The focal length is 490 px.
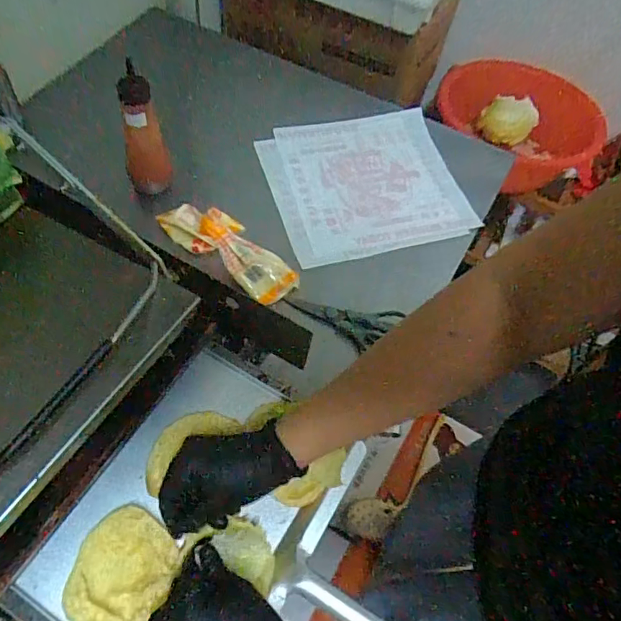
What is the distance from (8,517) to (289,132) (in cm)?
74.9

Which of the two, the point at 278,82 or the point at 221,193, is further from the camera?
the point at 278,82

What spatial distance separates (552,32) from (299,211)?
0.82m

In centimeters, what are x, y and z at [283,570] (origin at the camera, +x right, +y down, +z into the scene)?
(-2.5, 24.0, 43.3)

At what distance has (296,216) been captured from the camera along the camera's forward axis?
79.5 centimetres

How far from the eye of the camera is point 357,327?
680 millimetres

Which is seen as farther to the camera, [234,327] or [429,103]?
[429,103]

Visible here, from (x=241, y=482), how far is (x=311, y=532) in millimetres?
112

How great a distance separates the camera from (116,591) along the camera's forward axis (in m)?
0.41

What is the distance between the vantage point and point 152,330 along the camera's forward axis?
47.9 cm

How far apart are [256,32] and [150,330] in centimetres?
87.5

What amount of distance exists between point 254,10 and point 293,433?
953mm

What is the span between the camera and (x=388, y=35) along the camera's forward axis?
3.241 feet

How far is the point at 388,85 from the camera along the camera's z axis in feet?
3.72

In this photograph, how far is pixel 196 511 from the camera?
389 millimetres

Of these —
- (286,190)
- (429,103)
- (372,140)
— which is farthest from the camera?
(429,103)

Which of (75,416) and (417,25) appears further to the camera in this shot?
(417,25)

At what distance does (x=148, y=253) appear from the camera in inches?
20.78

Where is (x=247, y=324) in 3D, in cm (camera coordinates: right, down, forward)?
(-7.6, 1.8, 56.9)

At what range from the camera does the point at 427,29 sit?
1.00 meters

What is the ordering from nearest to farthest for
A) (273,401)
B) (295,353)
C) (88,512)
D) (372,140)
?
(88,512)
(273,401)
(295,353)
(372,140)

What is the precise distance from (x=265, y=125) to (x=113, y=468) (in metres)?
0.79

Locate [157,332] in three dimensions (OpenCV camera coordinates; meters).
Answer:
(-0.155, 0.023, 0.482)
